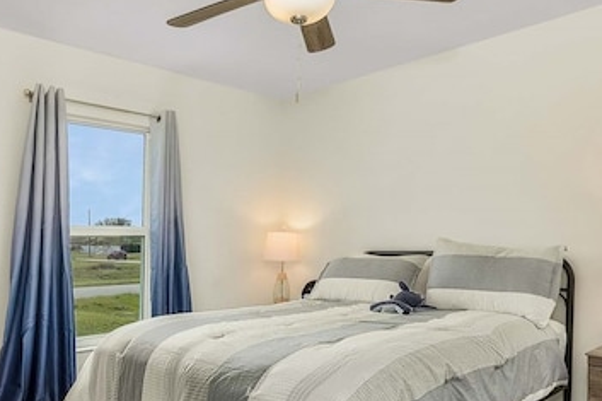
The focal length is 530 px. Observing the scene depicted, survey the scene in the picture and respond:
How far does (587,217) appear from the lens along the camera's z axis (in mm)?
3117

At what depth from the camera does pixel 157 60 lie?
3.84 meters

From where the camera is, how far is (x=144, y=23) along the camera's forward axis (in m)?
3.19

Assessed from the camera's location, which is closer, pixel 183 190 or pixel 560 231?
pixel 560 231

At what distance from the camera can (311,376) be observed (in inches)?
66.4

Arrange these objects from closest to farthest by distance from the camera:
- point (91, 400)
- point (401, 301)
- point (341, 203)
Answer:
point (91, 400), point (401, 301), point (341, 203)

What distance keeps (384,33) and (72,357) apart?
111 inches

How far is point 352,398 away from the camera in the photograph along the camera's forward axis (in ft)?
5.32

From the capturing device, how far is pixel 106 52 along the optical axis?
3652 millimetres

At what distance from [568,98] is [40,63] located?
324cm

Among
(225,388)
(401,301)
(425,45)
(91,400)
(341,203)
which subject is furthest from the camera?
(341,203)

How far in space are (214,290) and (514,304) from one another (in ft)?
7.69

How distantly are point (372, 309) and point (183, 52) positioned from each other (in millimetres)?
2145

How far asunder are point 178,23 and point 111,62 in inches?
61.4

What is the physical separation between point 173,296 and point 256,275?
3.19 ft

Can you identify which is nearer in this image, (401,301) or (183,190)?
(401,301)

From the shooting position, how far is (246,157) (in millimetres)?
4602

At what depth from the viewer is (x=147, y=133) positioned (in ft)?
13.0

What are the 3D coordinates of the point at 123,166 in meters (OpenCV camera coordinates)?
(-1.33, -0.25, 3.93)

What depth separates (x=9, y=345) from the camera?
3.00 m

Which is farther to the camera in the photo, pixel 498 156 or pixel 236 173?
pixel 236 173

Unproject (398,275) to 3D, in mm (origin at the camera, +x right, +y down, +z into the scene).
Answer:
(620, 490, 3426)

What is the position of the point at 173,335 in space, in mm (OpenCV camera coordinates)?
(-550, 580, 2216)
